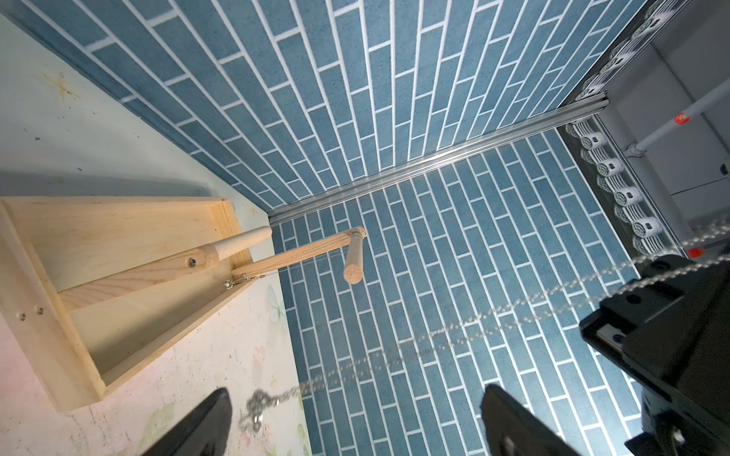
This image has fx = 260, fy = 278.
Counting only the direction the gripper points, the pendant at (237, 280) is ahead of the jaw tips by thirty-two centimetres.
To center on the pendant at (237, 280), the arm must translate left.
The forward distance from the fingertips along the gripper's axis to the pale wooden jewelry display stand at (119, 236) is nineteen centimetres.
